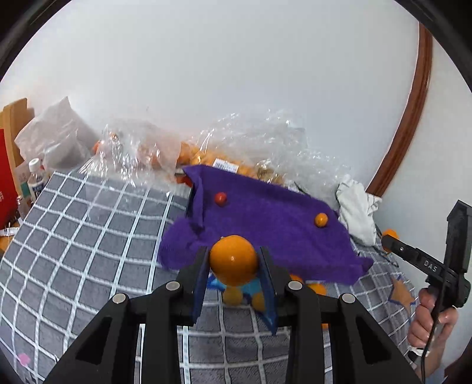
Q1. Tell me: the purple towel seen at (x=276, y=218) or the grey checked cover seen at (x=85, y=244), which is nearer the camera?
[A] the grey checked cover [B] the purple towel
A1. [A] the grey checked cover

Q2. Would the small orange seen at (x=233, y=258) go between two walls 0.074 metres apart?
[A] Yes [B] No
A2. [A] Yes

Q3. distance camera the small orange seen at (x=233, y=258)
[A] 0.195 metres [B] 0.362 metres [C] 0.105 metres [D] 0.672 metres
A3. [C] 0.105 metres

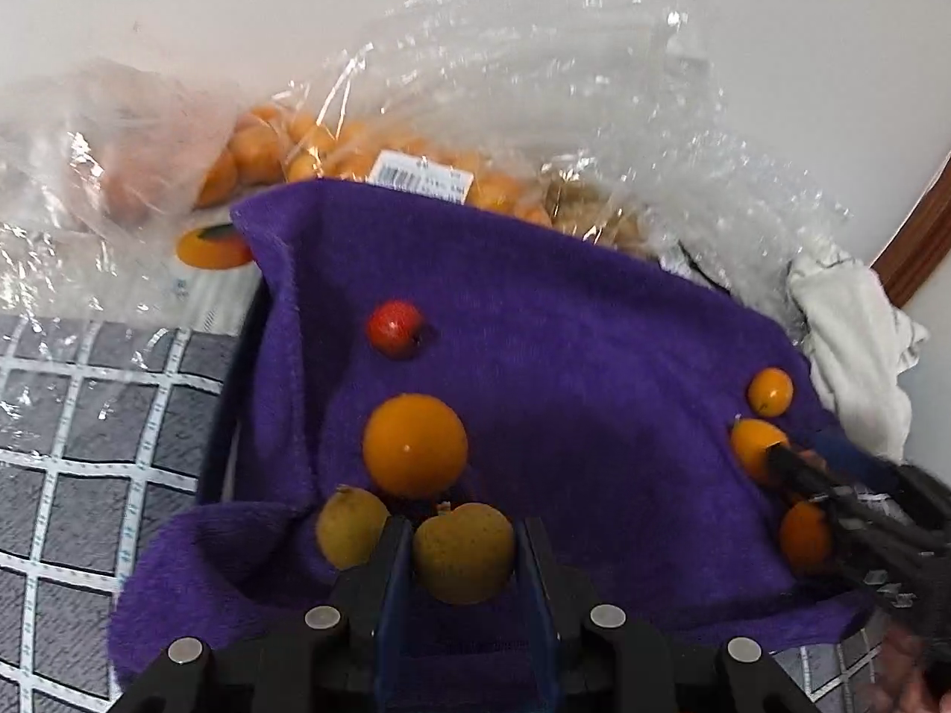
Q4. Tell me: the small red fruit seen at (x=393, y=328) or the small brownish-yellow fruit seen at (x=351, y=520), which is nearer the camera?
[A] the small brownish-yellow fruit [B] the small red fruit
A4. [A] the small brownish-yellow fruit

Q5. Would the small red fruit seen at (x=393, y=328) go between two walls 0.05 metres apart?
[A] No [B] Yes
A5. [B] Yes

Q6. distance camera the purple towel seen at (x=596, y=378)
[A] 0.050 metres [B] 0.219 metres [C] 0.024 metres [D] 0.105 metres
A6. [B] 0.219 metres

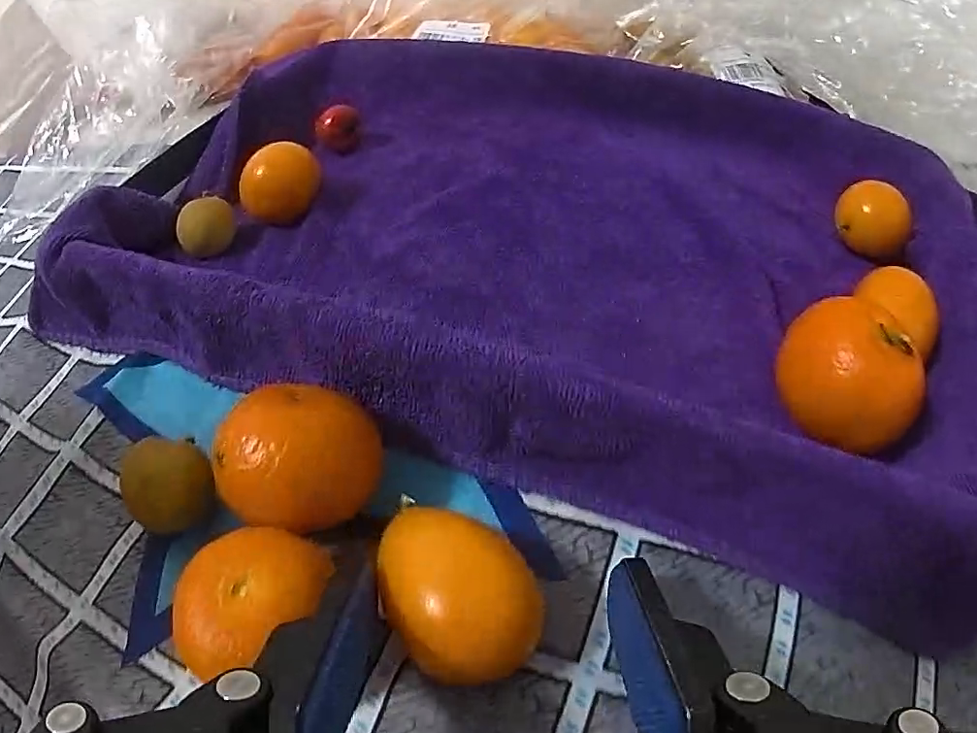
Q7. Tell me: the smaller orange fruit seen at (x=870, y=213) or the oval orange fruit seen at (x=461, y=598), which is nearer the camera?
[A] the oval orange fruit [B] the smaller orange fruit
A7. [A] the oval orange fruit

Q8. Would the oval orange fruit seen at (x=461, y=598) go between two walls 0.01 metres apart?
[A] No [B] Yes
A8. [A] No

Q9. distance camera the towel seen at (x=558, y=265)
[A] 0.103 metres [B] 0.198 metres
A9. [B] 0.198 metres

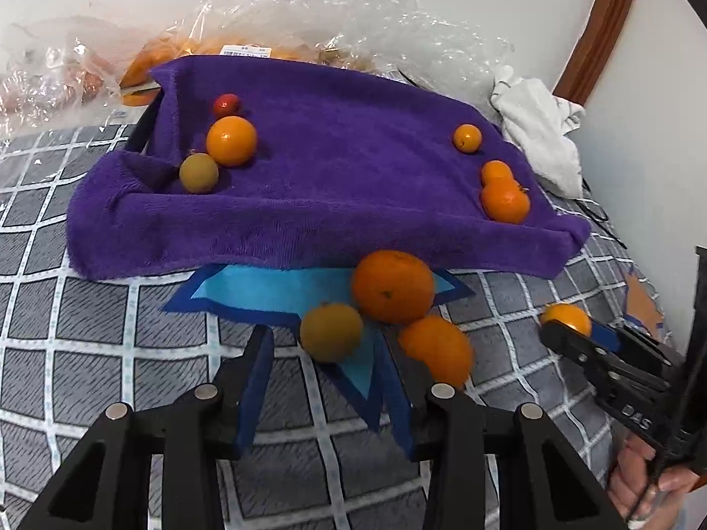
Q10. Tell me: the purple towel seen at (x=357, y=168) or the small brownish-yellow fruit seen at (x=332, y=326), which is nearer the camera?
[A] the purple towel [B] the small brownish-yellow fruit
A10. [B] the small brownish-yellow fruit

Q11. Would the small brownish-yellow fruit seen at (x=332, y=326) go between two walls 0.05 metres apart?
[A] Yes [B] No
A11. [A] Yes

